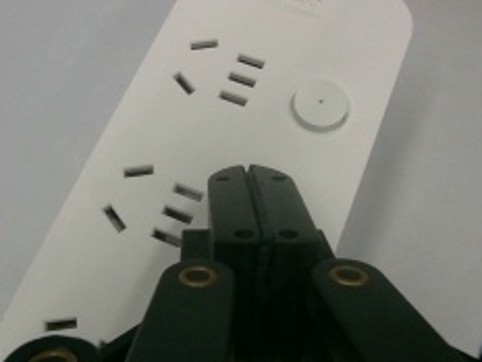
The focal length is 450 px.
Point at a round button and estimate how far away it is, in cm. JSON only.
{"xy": [320, 102], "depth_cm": 12.0}
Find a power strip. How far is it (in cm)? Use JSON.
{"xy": [260, 88], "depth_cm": 12.4}
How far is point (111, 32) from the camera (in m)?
0.17
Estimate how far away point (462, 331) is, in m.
0.13
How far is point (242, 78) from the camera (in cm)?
12.5
